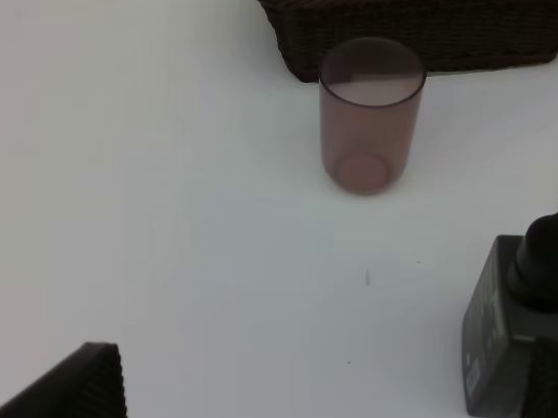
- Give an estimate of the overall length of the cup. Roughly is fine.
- The real-world length of the cup comes to approximately 4 inches.
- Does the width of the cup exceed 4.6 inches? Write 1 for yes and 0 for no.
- 0
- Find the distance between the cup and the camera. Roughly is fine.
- The distance between the lens and the cup is 15 inches.
